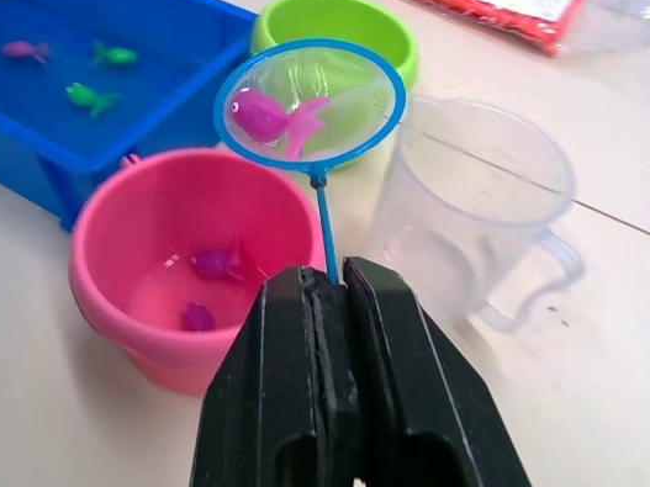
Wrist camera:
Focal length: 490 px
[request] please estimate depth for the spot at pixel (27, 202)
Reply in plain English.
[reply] The camera is separated from the spot at pixel (27, 202) by 29.5 cm.
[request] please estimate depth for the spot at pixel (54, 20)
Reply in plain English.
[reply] The camera is separated from the spot at pixel (54, 20) by 40.1 cm.
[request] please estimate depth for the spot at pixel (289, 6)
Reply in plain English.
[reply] The camera is separated from the spot at pixel (289, 6) by 34.0 cm.
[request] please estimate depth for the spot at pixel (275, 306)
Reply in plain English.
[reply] The camera is separated from the spot at pixel (275, 306) by 7.1 cm.
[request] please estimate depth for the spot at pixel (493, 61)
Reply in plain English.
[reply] The camera is separated from the spot at pixel (493, 61) by 49.3 cm.
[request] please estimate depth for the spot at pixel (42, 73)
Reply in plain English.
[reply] The camera is separated from the spot at pixel (42, 73) by 36.0 cm.
